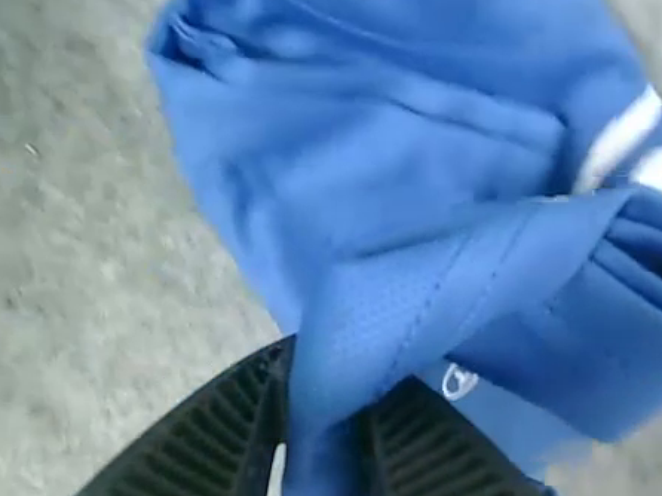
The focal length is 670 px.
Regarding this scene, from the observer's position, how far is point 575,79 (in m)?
0.184

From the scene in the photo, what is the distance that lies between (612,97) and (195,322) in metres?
0.141

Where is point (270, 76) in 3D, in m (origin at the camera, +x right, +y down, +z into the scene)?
(-0.015, -0.044, 0.172)

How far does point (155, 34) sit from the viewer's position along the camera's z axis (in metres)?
0.182

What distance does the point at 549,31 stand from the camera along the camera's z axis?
0.181 meters

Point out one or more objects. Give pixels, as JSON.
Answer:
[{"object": "blue shirt", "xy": [472, 175]}]

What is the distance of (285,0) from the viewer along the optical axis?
17.6cm

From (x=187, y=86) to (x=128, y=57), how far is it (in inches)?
0.84

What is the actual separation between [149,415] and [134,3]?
0.414 ft

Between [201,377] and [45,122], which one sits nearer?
[45,122]

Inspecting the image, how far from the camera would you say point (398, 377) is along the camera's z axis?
4.76 inches

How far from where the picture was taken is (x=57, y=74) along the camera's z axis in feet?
0.618

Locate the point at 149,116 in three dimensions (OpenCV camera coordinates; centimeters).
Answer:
(-5.1, -3.7, 19.2)

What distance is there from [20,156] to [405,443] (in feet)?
0.483

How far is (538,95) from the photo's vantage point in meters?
0.186

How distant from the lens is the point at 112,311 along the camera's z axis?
21.1 cm

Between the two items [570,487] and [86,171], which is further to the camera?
[570,487]
